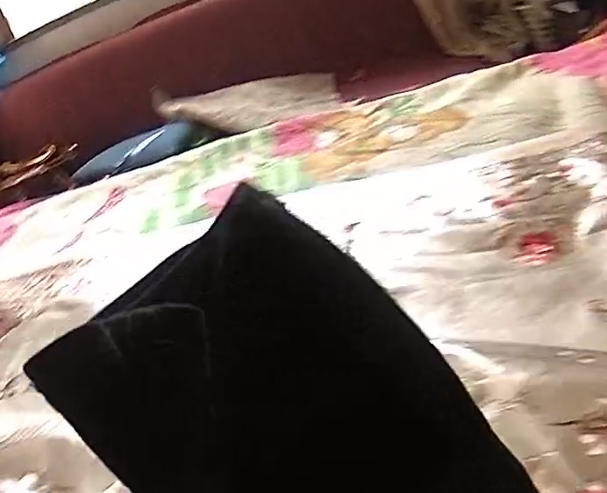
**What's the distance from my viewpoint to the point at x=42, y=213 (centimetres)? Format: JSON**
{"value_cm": 124.3}

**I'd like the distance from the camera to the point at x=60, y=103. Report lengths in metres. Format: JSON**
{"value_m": 2.134}

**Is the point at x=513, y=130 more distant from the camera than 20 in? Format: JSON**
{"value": true}

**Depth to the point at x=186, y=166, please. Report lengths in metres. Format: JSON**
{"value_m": 1.171}

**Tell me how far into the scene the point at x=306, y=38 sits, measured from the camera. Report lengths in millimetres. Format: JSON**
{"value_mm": 2041}

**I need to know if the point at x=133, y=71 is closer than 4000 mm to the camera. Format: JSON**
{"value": true}

